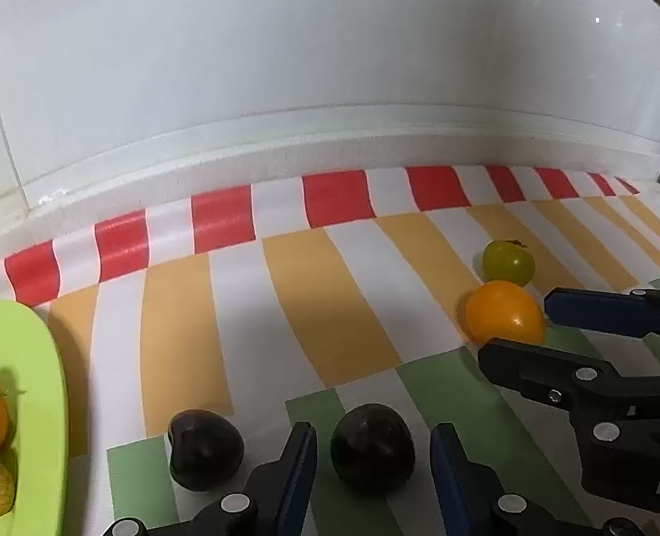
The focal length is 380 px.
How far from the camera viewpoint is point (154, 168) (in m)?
0.211

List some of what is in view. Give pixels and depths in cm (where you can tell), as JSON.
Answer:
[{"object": "striped cloth", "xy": [315, 313], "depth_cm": 17.7}, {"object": "lime green plate", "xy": [27, 509]}, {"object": "orange fruit", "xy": [503, 313], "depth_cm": 14.4}, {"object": "dark purple fruit", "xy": [373, 447], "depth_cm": 10.3}]

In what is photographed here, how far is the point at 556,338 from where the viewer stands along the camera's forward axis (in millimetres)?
166

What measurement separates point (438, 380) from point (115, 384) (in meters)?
0.143

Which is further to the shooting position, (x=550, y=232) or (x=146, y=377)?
(x=550, y=232)

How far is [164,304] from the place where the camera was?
0.182m

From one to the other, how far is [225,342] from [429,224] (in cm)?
14.7

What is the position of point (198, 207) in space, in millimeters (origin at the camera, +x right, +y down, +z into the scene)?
(-80, -39, 221)

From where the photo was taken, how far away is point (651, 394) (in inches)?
2.68

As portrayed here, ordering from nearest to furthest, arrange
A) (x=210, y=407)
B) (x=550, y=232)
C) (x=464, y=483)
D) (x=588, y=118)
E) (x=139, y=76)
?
(x=464, y=483), (x=210, y=407), (x=139, y=76), (x=550, y=232), (x=588, y=118)

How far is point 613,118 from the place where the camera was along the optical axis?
0.320m

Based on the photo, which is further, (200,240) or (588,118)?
(588,118)

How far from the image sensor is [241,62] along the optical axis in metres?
0.199

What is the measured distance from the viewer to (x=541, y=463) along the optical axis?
0.378 feet

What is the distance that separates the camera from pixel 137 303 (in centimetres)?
18.3

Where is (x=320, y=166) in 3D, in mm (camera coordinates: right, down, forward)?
(-7, -68, 245)

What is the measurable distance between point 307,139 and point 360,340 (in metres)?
0.140

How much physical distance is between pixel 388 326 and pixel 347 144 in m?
0.133
